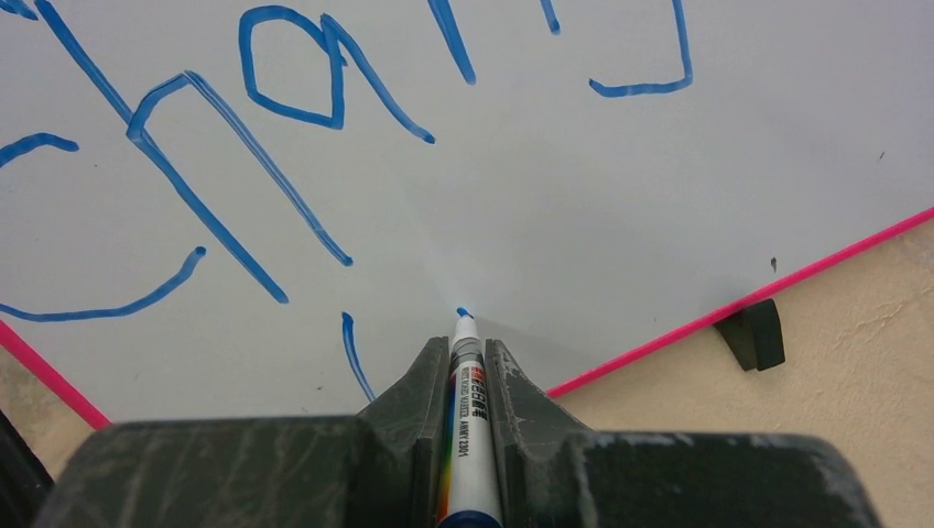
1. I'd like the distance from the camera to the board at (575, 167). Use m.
roughly 0.177m
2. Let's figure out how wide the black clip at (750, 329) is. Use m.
roughly 0.024m
